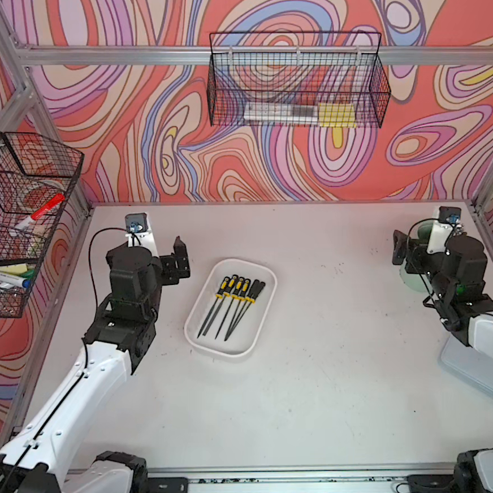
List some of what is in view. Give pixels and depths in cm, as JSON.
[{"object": "clear tube in basket", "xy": [307, 113], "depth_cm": 83.2}, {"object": "yellow box in basket", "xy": [346, 113], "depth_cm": 93.1}]
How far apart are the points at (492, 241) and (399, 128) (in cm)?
44.4
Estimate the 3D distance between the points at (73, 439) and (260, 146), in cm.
84.4
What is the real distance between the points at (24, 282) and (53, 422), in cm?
31.0
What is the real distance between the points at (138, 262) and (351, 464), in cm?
57.1
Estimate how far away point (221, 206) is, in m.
1.265
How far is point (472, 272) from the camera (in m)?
0.667
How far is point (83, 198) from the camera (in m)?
1.223
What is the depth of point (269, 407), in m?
0.880
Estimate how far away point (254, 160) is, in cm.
115.9
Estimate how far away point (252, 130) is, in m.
1.090
